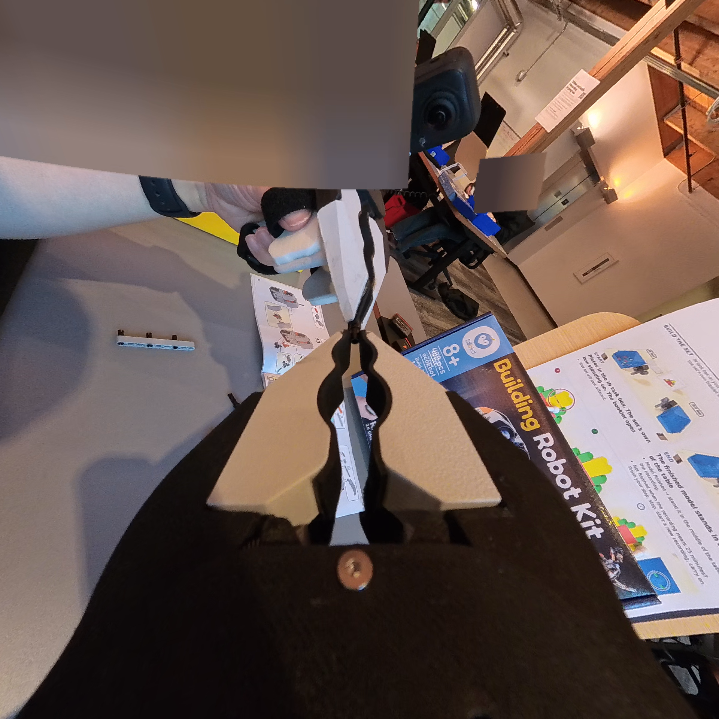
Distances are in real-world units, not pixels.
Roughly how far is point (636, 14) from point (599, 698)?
6812 millimetres

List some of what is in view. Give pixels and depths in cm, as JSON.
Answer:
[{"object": "white studded beam", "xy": [155, 342], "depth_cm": 32.4}]

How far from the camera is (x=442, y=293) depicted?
10.148 ft

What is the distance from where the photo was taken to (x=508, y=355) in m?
0.378

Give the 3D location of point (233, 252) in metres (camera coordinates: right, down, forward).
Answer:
(-0.200, -0.170, 0.480)

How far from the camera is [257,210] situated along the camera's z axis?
22.0cm

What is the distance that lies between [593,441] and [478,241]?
2.282 m

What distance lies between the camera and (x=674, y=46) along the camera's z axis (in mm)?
3700

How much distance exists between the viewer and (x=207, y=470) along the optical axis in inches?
2.80

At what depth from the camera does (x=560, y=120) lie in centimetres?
272.1

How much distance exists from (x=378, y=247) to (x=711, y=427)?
0.416 meters

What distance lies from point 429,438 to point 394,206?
3216mm

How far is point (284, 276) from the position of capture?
1.739 feet

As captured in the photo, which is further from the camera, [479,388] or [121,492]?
[479,388]

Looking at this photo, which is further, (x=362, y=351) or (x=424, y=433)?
(x=362, y=351)

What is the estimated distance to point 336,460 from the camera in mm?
77

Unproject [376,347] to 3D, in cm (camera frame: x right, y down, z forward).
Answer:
(0.7, -0.5, 11.9)

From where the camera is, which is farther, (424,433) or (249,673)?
(424,433)
